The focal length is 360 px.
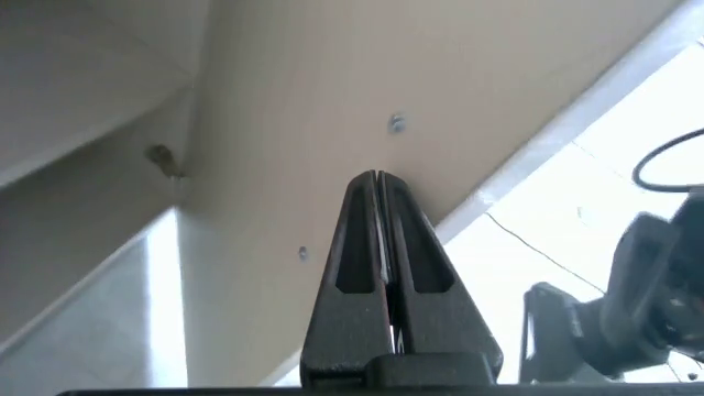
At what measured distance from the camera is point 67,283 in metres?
0.523

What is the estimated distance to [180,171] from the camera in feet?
1.995

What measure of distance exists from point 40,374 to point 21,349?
0.051 m

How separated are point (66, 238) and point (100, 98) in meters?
0.286

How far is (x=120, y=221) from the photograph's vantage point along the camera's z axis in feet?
2.001

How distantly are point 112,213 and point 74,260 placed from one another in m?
0.098

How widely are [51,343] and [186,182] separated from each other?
0.332m

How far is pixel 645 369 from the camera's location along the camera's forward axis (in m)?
0.410

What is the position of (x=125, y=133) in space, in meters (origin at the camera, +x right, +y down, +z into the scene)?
(-0.383, -0.117, 0.601)

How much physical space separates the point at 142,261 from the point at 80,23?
0.436m

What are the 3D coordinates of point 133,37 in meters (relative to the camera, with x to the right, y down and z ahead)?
(-0.292, -0.221, 0.473)

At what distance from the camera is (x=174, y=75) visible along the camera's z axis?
47.2 cm

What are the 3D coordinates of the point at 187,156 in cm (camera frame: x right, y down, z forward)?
(-26.3, -7.3, 57.1)

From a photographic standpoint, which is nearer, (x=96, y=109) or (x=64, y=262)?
(x=96, y=109)

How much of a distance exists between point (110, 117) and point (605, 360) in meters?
0.643

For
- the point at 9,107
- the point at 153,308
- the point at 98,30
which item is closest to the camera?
the point at 9,107

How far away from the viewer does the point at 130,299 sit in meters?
0.656

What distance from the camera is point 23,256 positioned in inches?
20.09

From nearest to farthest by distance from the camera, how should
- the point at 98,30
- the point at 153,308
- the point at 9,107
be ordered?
1. the point at 9,107
2. the point at 98,30
3. the point at 153,308

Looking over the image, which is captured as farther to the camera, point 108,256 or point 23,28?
point 108,256

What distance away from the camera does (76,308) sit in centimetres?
60.8

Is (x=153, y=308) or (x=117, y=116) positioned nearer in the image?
(x=117, y=116)

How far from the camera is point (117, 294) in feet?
2.134
